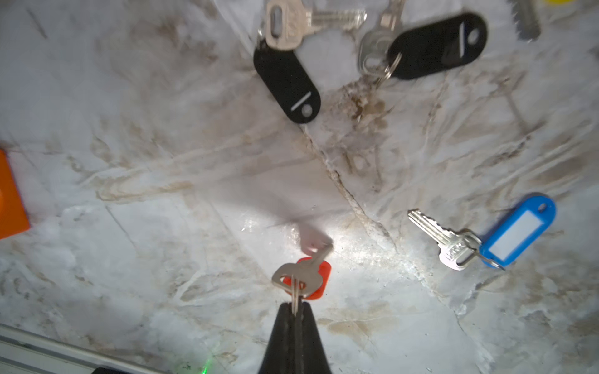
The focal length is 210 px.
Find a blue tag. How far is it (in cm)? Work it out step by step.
Position in the image: (527, 222)
Edge pixels: (506, 216), (531, 242)
Apparent span = sqrt((531 - 506)**2 + (242 - 216)**2) = 36 px
Real span ~ 2.1 cm
Distance from the camera = focal length * real span / apparent span = 210 * 2.1 / 36 = 12.2 cm
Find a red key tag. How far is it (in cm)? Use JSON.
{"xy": [325, 266], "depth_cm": 14.7}
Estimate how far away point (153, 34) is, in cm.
12.3
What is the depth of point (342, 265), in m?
0.148
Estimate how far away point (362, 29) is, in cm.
11.2
